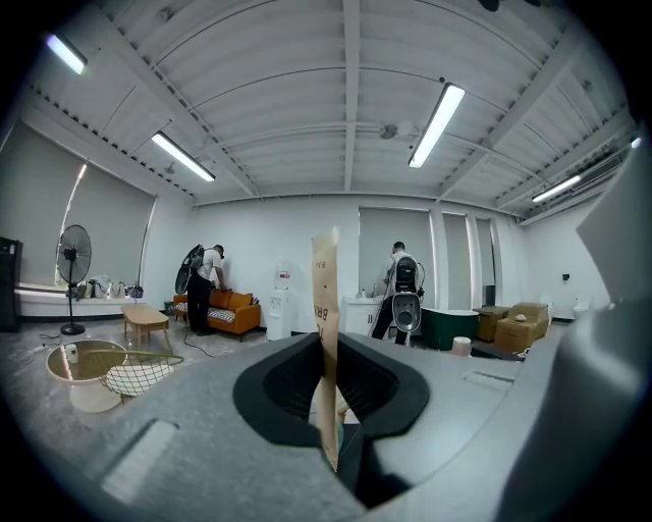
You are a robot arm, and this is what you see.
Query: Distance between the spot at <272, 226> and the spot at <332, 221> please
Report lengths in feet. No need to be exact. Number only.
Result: 4
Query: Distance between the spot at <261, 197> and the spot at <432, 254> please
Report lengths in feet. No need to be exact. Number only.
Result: 12
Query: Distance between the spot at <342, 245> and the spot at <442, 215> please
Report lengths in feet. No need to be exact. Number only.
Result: 7
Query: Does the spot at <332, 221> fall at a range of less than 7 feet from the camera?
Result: No.
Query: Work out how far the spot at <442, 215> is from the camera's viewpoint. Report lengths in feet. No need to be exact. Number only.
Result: 9
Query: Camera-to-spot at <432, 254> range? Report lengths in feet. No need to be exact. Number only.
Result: 9
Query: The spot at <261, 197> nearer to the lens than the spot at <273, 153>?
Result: No.
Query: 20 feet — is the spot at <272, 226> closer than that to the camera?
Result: Yes.
